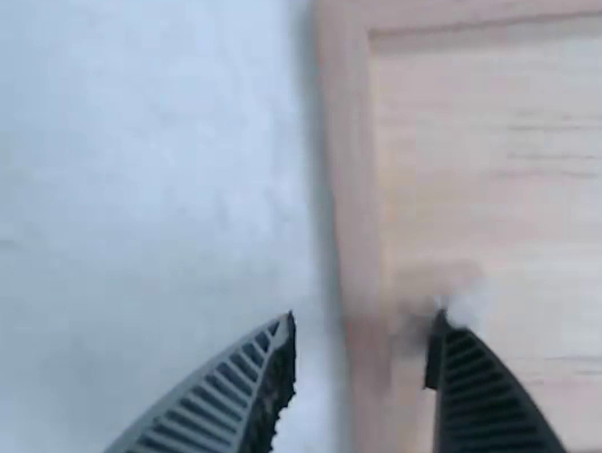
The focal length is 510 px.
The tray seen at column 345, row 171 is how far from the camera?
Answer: ~11.4 centimetres
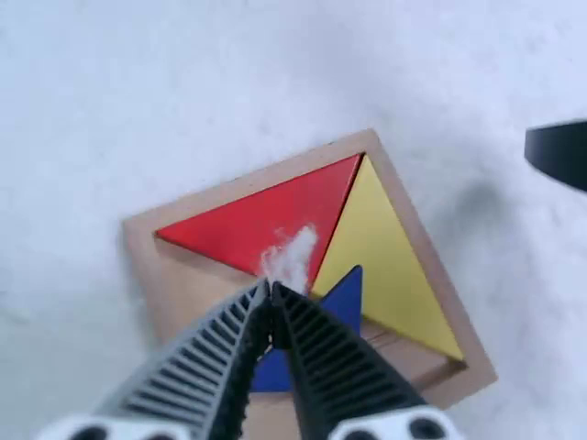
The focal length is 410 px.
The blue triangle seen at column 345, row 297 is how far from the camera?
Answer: ~17.7 centimetres
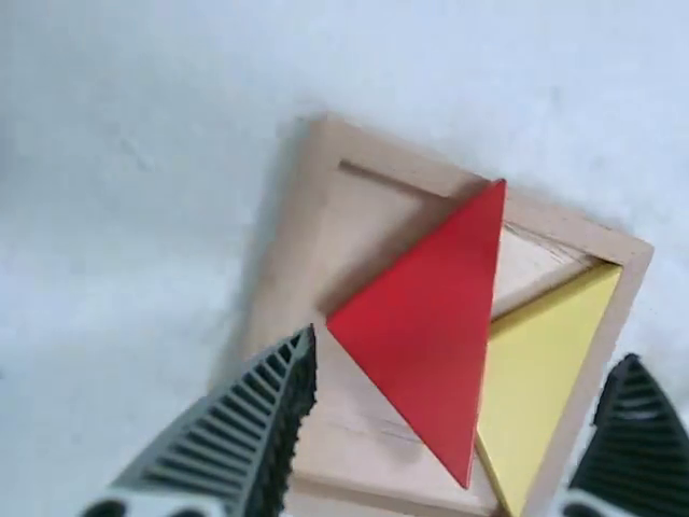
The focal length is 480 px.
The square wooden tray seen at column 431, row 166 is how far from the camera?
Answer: ~15.3 centimetres
